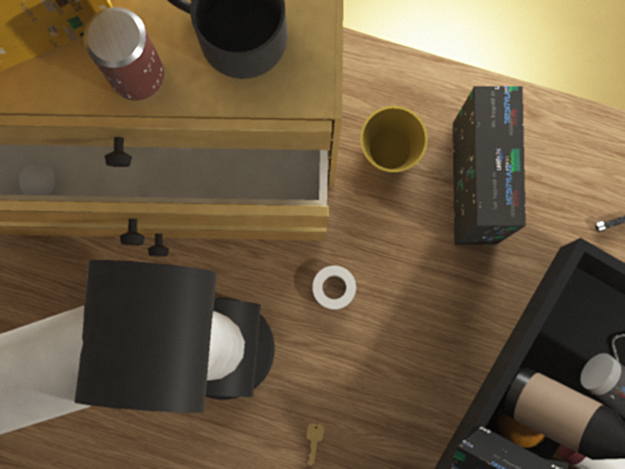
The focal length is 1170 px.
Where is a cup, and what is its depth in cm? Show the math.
Location: (394, 139)
Edge pixels: (360, 138), (427, 138)
Size in pixels = 427 - 360 = 67 px
Actual size ≈ 8.5 cm
Distance from the camera = focal length * actual size / size in pixels = 1170 * 8.5 / 67 = 148.4 cm
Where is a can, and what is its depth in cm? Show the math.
Location: (124, 53)
Edge pixels: (98, 67), (150, 41)
Size in pixels = sqrt((150 - 98)^2 + (67 - 41)^2) = 58 px
Actual size ≈ 5.0 cm
Distance from the camera = focal length * actual size / size in pixels = 1170 * 5.0 / 58 = 100.9 cm
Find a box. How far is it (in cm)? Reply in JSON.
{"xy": [489, 165], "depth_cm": 134.4}
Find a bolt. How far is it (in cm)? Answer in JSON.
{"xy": [608, 224], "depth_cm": 153.7}
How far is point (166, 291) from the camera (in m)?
0.86
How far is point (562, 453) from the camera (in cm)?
145.6
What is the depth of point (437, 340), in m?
1.53
